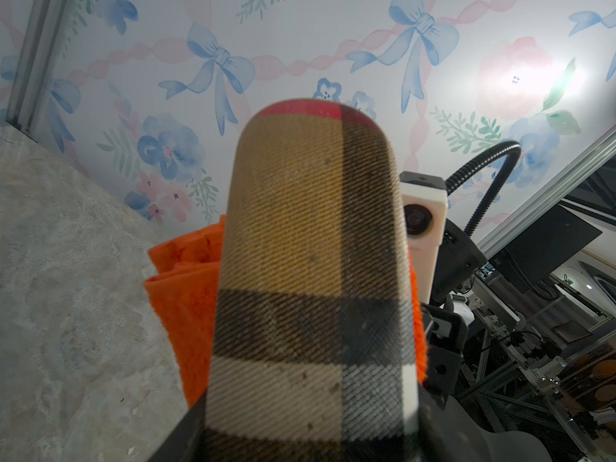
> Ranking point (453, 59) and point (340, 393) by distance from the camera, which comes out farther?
Point (453, 59).
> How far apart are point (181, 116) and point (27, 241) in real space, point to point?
0.347 m.
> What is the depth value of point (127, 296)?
0.453 m.
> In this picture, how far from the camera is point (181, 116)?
0.590 m.
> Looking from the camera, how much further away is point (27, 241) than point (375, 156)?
0.336 m.
